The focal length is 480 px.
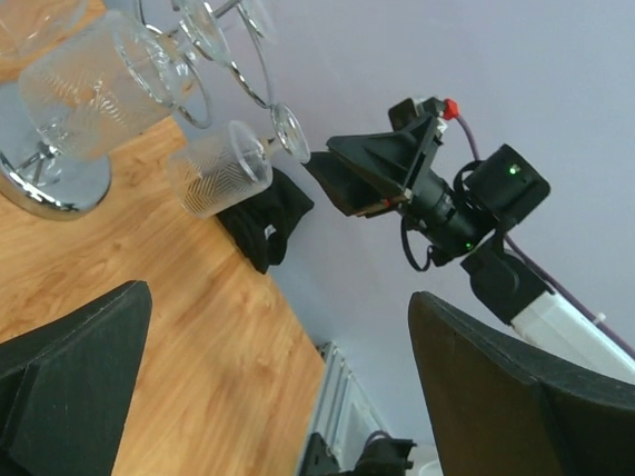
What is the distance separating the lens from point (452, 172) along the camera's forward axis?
74.4 cm

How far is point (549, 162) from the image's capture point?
71.1 cm

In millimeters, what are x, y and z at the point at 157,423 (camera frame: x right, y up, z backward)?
(-156, -180, -456)

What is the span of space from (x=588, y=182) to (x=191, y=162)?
0.579 m

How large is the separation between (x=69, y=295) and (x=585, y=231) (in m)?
0.701

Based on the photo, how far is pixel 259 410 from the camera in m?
0.611

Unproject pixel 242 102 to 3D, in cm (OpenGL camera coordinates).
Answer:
(-12.0, 21.6, -75.6)

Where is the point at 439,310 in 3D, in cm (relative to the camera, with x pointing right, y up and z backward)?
(3.0, -1.8, -12.1)

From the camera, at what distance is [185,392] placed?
1.659ft

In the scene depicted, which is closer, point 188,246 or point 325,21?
point 188,246

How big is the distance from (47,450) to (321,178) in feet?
1.374

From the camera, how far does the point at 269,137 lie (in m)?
0.397

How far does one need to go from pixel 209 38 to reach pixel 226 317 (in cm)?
42.4

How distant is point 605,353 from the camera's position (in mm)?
477

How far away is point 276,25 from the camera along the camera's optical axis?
704 millimetres

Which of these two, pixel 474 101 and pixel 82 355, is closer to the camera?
pixel 82 355

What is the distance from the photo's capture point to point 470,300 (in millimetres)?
825

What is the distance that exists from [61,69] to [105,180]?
9.63 inches

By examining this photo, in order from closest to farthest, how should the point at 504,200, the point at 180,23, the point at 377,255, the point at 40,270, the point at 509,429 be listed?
the point at 509,429 → the point at 180,23 → the point at 40,270 → the point at 504,200 → the point at 377,255

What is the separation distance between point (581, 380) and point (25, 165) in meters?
0.460

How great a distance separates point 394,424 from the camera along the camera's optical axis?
3.102 ft

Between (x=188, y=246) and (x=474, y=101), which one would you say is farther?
(x=474, y=101)

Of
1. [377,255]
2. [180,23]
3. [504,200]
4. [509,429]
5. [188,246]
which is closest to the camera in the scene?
[509,429]
